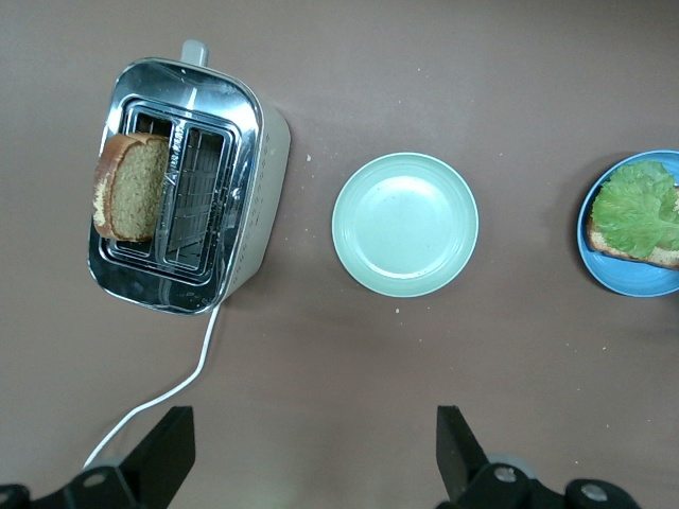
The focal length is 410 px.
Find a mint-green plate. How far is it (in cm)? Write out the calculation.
Position in the image: (405, 225)
Edges: (331, 225), (479, 225)
Span in pixels = 479 - 331 = 148 px
Actual span ~ 20.1 cm
Distance = focal length * actual span / span in pixels = 410 * 20.1 / 148 = 55.7 cm
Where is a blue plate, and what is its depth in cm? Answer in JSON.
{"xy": [636, 277], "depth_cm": 57.3}
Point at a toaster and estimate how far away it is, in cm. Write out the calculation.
Position in the image: (244, 180)
Edges: (161, 310), (210, 69)
Span in pixels = sqrt((210 - 161)**2 + (310 - 69)**2) = 246 px
Actual span ~ 24.5 cm
Distance = focal length * actual span / span in pixels = 410 * 24.5 / 246 = 40.8 cm
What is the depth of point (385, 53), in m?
0.54
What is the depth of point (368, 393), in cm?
63.4
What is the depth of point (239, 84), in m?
0.39
